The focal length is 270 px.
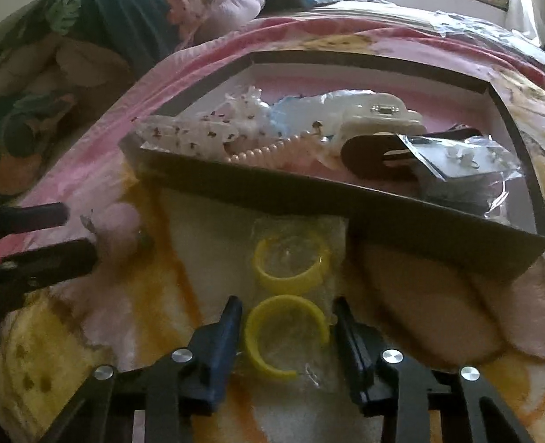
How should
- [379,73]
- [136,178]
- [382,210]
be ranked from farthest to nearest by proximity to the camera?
1. [379,73]
2. [136,178]
3. [382,210]

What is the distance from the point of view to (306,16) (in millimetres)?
759

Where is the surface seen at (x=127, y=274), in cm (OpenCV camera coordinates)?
(-9.1, 3.2, 15.0)

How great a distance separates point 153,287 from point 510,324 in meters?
0.197

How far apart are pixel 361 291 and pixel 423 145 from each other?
0.087 metres

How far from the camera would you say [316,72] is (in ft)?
0.952

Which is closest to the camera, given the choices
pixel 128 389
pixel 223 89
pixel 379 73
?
pixel 128 389

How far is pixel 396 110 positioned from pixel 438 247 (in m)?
0.096

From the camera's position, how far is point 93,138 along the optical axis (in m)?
0.335

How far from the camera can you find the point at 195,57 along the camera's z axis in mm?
440

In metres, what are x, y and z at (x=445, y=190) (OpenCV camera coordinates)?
(0.091, -0.018, 0.121)

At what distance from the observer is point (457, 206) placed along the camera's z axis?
123 mm

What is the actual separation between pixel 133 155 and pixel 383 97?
19.2 centimetres

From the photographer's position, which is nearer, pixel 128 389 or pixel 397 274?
pixel 128 389

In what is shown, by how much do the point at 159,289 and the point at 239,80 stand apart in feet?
0.893

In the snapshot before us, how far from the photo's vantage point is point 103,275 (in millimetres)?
152

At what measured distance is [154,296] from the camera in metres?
0.136

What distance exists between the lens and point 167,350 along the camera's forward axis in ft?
0.371

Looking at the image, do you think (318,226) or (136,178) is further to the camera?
(136,178)

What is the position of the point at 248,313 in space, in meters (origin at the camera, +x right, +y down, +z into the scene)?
(-0.012, 0.043, 0.121)

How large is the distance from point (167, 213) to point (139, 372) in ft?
0.419

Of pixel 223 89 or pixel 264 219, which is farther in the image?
pixel 223 89

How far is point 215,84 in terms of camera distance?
0.279 metres
